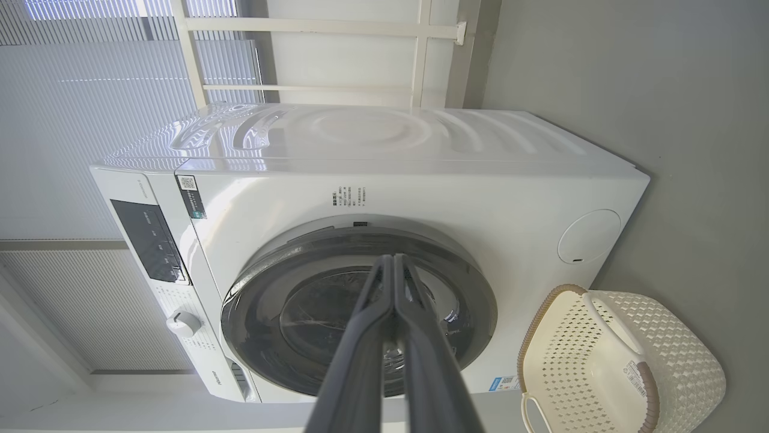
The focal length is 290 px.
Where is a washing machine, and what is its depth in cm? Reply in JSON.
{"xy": [271, 193], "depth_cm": 37.6}
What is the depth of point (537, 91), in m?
0.71
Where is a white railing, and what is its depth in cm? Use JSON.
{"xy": [420, 30], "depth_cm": 95.3}
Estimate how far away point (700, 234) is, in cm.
36.6
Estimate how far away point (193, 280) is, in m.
0.45
